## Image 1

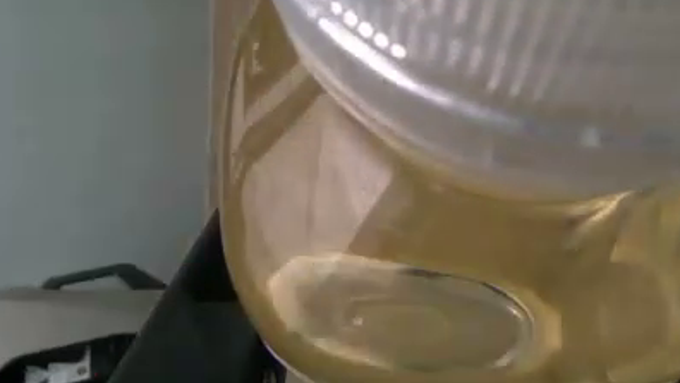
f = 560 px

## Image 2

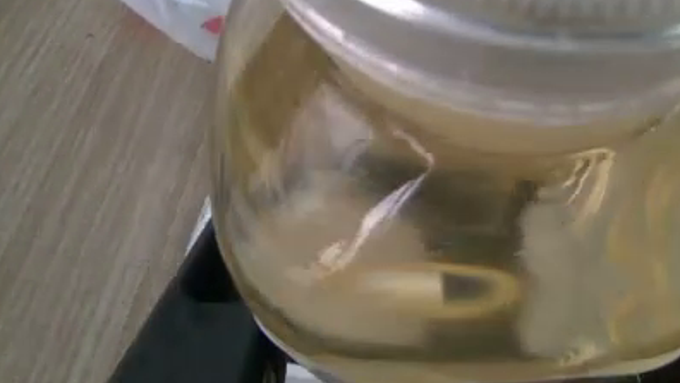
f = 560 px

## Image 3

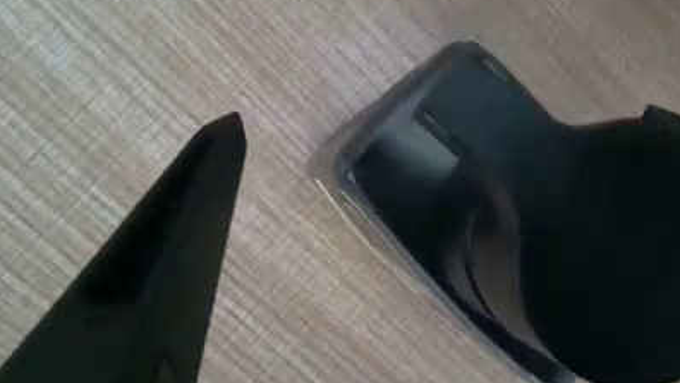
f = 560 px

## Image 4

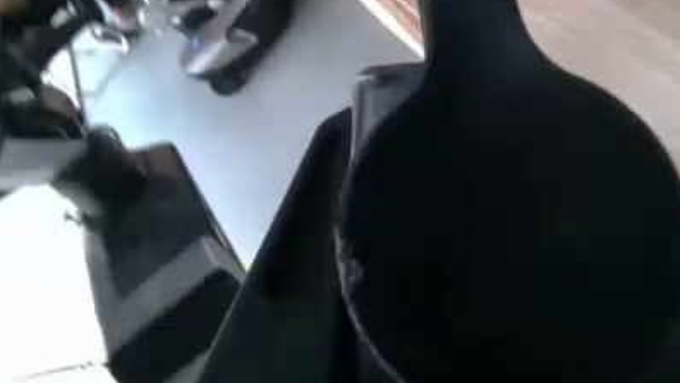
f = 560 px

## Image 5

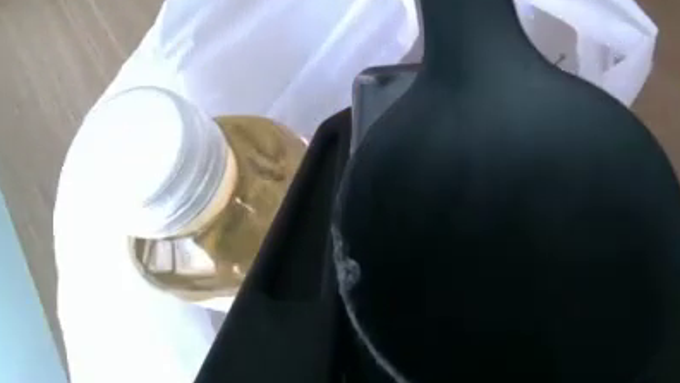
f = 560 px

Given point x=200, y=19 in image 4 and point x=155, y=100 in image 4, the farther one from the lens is point x=155, y=100 in image 4.
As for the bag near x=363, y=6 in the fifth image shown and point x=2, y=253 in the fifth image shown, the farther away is point x=2, y=253 in the fifth image shown.
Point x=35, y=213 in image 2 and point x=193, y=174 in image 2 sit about 6 centimeters from each other.
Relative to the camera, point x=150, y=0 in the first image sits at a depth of 162 centimeters.
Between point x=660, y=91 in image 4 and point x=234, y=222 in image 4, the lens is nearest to point x=660, y=91 in image 4.
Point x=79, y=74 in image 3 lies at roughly 17 centimeters from the camera.
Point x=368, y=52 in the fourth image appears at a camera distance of 185 centimeters.
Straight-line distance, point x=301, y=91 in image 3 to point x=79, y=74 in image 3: 7 centimeters.
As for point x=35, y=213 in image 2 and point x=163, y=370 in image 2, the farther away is point x=35, y=213 in image 2.
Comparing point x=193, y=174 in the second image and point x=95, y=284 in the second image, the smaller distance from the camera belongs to point x=95, y=284 in the second image.
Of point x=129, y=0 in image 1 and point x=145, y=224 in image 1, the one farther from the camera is point x=129, y=0 in image 1.
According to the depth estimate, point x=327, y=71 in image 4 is 195 centimeters from the camera.
